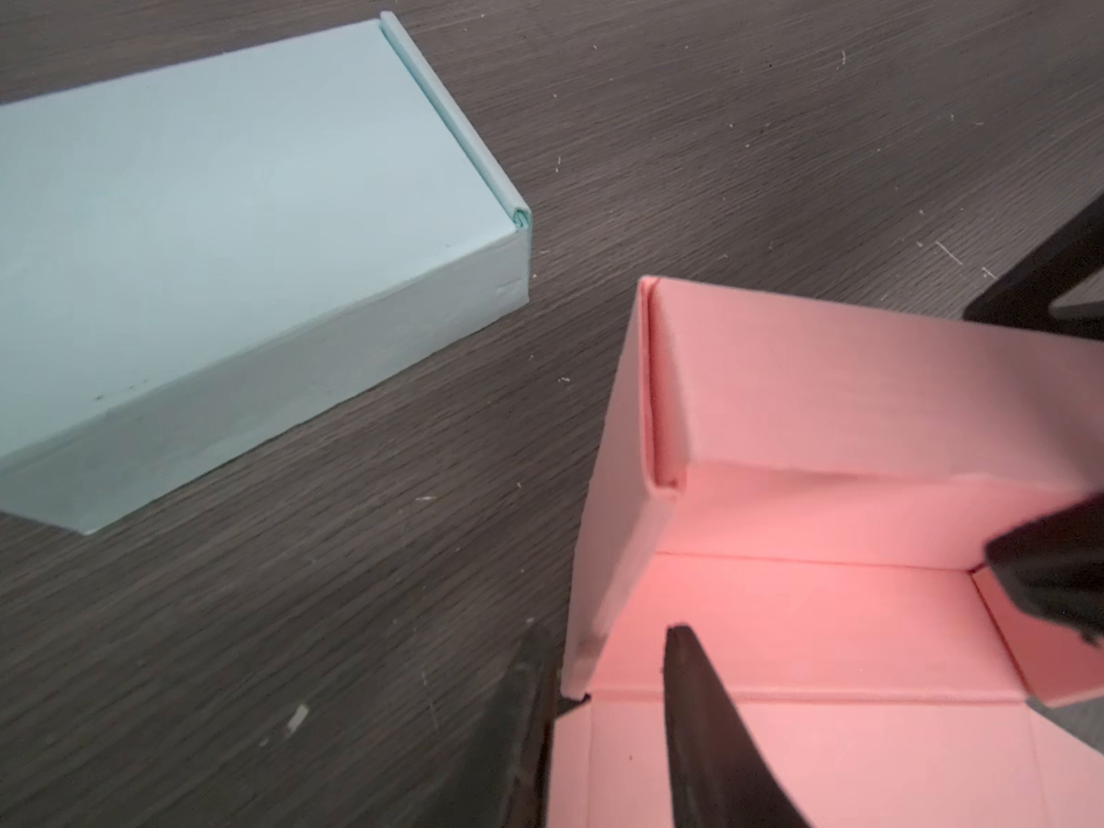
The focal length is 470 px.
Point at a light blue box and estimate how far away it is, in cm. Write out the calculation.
Location: (213, 237)
Endpoints: (157, 70), (248, 448)
Apparent size = sqrt((248 - 157)^2 + (448 - 70)^2) = 389 px
Actual size ≈ 11.3 cm
Distance from the camera = focal length * actual size / apparent size = 470 * 11.3 / 389 = 13.7 cm
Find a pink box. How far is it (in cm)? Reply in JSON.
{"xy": [838, 406], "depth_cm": 7.1}
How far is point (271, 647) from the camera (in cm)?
13.2
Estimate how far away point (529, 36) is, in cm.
24.5
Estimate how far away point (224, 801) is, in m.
0.119
